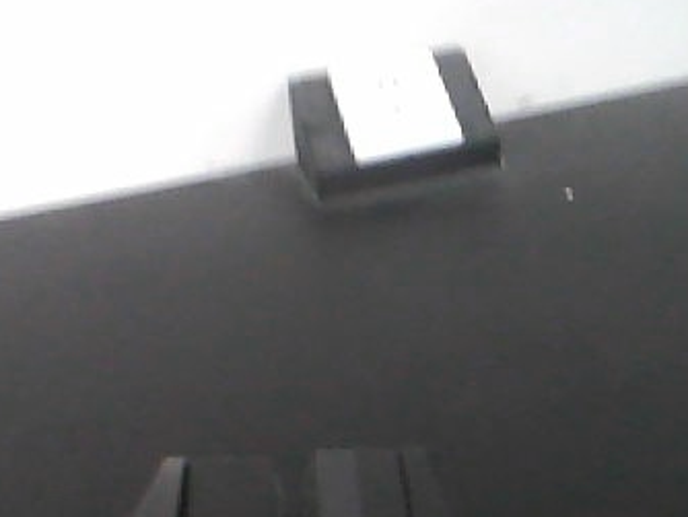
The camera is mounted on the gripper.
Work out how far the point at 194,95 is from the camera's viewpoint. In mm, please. ~804 millimeters
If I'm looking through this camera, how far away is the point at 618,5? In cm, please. ~85.8 centimeters
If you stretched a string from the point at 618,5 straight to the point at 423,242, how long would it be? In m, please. ~0.302 meters
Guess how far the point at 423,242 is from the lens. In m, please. ~0.705 meters
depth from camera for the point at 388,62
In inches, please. ~32.1 inches
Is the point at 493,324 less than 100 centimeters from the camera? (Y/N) Y
